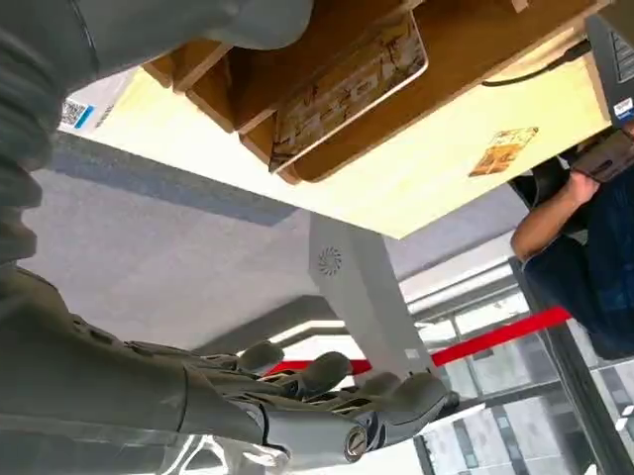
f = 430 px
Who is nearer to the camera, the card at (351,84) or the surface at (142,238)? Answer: card at (351,84)
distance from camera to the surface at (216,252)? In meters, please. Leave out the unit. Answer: 2.187
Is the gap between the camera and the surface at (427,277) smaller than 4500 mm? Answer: Yes.
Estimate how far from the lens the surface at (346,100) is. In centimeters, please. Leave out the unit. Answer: 12.6
